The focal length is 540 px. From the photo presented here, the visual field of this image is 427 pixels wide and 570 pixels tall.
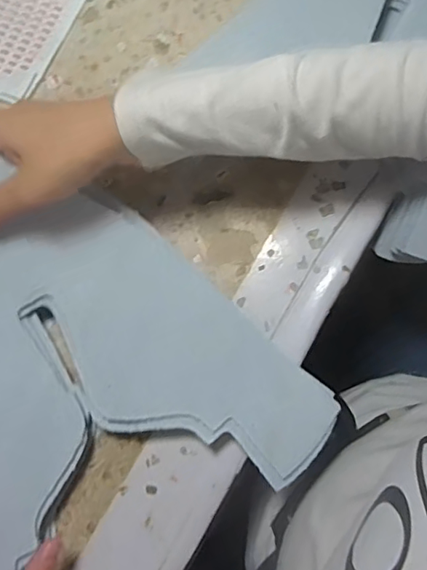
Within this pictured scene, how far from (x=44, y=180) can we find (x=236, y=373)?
0.161m

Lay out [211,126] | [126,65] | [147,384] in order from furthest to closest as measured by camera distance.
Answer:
[126,65] > [147,384] > [211,126]

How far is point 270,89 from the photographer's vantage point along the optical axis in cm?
27.9

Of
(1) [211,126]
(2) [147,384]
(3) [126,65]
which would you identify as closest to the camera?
(1) [211,126]

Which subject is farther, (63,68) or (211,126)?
(63,68)

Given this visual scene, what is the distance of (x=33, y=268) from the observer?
362 mm

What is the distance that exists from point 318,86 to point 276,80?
0.93 inches

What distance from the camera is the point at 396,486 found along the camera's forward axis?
0.791 ft

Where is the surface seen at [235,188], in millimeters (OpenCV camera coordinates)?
(18, -73, 387)

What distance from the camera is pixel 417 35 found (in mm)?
350

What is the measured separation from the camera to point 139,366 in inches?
13.98

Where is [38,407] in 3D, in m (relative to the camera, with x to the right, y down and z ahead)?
(-0.104, 0.071, 0.367)

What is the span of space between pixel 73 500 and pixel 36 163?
0.695ft

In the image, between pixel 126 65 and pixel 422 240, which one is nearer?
pixel 422 240

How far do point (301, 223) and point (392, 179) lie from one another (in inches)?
2.85

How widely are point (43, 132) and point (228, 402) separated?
19.2 cm

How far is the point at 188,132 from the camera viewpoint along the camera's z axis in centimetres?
29.2

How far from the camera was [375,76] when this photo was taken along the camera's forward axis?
266 mm

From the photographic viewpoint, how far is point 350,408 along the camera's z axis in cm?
43.9

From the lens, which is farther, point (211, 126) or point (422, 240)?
point (422, 240)

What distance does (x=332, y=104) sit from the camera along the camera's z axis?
274mm

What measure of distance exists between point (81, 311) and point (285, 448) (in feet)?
0.507

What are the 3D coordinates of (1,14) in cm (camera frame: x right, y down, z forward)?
(-16.6, -22.0, 43.3)
